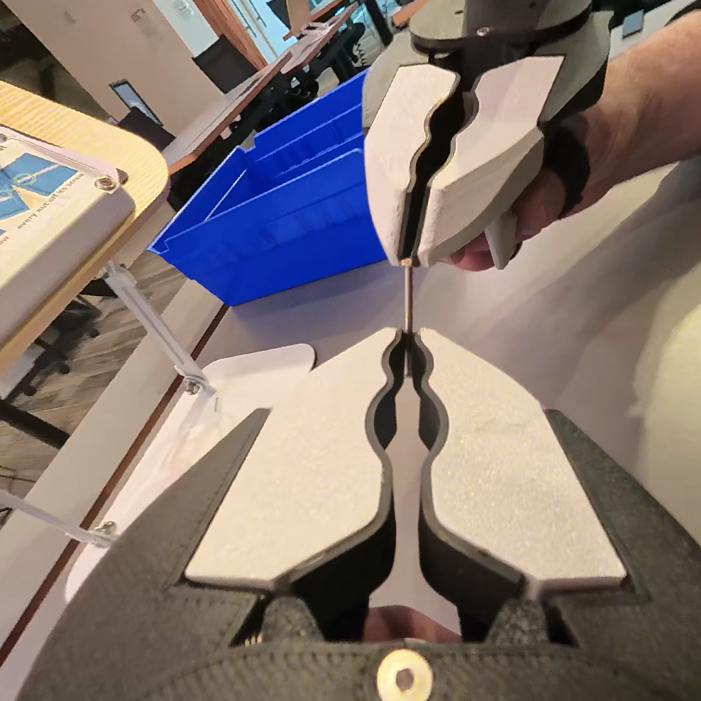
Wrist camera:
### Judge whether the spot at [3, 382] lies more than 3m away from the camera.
Yes.

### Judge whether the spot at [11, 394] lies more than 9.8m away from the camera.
No.

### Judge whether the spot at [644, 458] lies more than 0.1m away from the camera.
Yes.

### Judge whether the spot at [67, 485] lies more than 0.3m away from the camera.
Yes.

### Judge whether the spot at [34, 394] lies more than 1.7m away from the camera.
Yes.

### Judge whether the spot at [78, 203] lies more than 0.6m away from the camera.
No.

